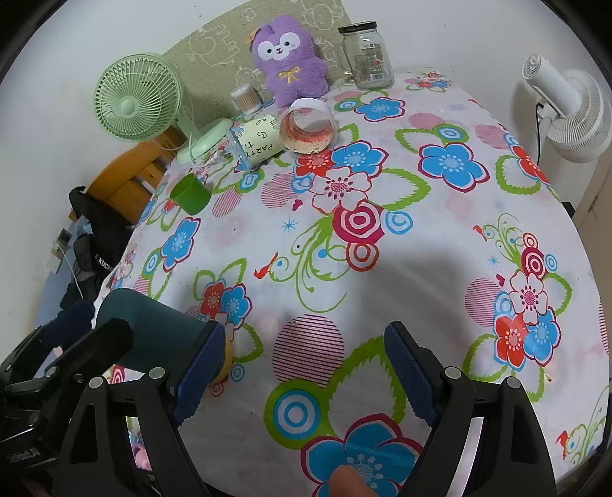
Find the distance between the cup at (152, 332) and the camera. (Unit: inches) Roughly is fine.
5 in

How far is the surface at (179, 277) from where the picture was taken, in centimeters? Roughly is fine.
27 cm

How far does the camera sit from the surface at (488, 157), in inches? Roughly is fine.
7 in

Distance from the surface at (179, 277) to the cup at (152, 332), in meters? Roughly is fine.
0.17 m

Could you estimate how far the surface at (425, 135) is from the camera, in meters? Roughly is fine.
0.24 m

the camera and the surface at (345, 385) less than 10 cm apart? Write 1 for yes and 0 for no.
0

